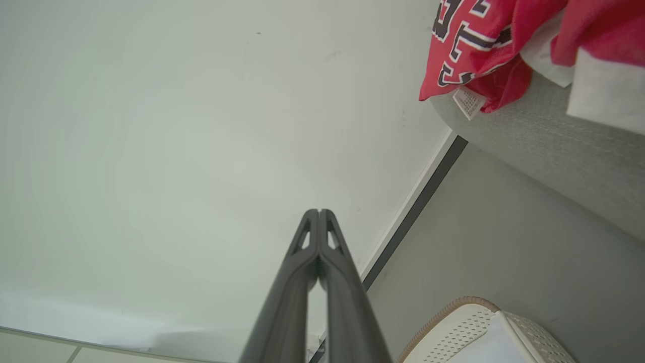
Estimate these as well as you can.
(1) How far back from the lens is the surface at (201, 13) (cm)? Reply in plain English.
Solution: It's about 47.3 centimeters away.
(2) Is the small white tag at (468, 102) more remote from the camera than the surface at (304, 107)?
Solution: No.
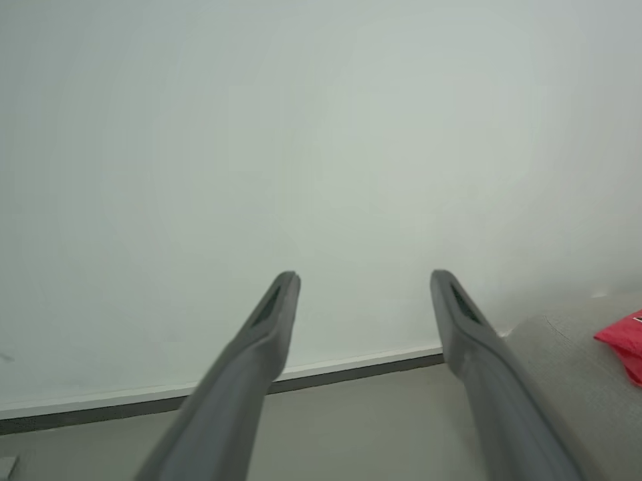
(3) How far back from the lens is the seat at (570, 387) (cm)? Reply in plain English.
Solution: It's about 44.6 centimeters away.
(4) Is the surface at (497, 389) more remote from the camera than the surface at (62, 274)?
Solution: No.
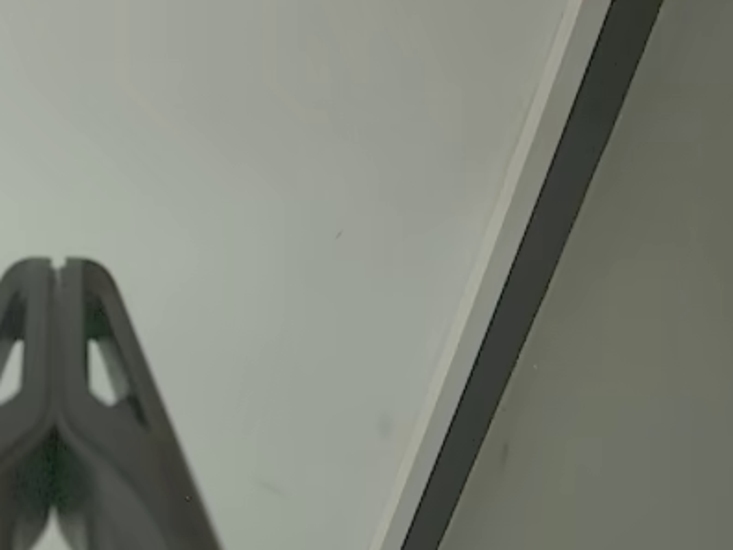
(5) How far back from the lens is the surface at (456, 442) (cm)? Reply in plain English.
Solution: It's about 89.0 centimeters away.
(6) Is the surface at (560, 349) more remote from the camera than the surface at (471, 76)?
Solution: Yes.
